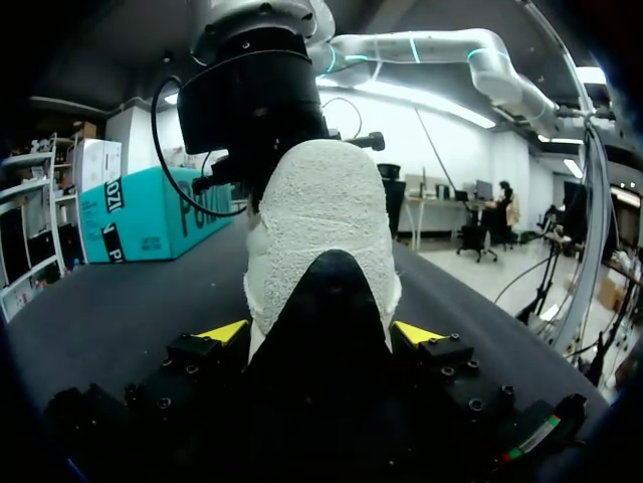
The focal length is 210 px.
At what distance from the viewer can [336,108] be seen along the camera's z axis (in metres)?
2.776

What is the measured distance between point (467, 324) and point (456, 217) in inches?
163.56

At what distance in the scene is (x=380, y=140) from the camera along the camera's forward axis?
13.8 centimetres

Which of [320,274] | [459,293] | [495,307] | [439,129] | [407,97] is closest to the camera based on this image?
[320,274]

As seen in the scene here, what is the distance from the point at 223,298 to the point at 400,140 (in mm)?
3637

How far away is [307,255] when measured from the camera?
9.1 centimetres

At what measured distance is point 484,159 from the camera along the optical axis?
3.268 meters

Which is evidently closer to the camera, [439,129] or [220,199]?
[220,199]

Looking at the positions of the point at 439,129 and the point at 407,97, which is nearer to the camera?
the point at 407,97

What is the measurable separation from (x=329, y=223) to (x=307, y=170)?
27 millimetres

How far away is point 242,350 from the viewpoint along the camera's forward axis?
89 mm

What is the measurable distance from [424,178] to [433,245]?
1.076m

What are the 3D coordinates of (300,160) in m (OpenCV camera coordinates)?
(-0.010, -0.040, 0.093)

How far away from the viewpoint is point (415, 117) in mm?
2932

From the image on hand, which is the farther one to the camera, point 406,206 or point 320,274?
point 406,206

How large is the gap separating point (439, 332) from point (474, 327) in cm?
3.6

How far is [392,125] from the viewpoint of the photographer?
9.651 ft

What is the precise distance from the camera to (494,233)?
98.20 inches

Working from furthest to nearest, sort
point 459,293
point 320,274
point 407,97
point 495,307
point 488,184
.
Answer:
point 488,184 → point 407,97 → point 459,293 → point 495,307 → point 320,274

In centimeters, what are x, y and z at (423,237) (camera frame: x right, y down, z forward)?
(178.4, -16.2, 343.4)

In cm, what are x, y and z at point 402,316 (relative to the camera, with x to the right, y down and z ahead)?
(6.8, 5.8, 16.3)

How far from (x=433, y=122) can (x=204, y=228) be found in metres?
4.100

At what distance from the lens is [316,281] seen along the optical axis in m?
0.081
